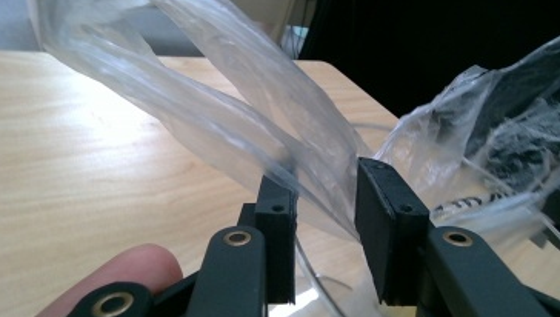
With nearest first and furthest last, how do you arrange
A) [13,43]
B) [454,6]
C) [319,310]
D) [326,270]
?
[319,310] < [326,270] < [454,6] < [13,43]

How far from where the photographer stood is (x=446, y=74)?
4.029ft

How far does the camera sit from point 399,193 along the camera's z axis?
8.4 cm

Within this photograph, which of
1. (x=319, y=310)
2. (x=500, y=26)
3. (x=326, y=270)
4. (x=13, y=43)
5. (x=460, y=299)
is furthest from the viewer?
(x=13, y=43)

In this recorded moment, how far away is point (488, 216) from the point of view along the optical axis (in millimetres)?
173

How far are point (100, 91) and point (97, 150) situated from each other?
0.363ft

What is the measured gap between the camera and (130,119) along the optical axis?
0.393 m

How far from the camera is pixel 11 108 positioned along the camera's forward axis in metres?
0.350

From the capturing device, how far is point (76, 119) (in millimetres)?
366

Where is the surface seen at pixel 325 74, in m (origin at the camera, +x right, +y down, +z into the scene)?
(0.094, -0.173, 0.689)

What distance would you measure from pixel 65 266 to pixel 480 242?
271 millimetres

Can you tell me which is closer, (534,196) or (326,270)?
(534,196)

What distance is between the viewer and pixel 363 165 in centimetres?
10.5

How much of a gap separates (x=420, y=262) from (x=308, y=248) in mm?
257

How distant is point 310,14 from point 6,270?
81.49 inches

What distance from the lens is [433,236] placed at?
7.0 centimetres

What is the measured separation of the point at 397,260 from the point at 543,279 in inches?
17.68

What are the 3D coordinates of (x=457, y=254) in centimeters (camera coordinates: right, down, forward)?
(3.5, 1.9, 6.4)

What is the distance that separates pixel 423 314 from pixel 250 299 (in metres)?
0.041

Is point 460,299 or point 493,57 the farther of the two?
point 493,57

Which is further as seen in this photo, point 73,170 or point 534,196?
point 73,170

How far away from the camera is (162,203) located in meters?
0.313

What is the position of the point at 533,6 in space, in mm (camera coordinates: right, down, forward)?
(767, -459, 976)
